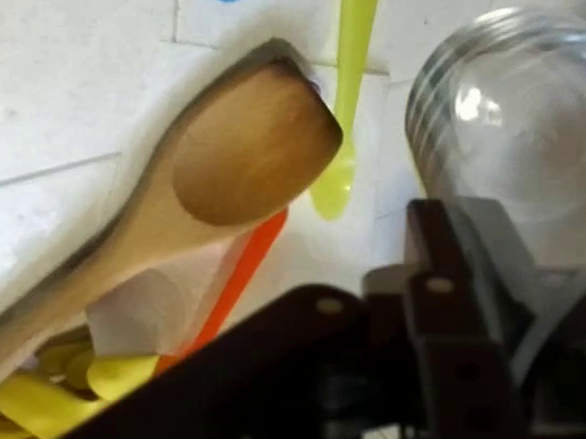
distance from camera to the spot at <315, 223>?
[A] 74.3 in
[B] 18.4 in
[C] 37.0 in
B
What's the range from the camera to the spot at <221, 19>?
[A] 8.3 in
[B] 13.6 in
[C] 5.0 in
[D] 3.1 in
B
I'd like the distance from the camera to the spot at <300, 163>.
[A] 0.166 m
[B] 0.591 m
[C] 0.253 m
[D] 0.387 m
D
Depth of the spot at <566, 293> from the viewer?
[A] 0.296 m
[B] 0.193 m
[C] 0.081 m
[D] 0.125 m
D
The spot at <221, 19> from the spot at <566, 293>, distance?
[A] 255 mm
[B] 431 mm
A
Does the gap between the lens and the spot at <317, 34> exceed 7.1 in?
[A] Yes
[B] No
A
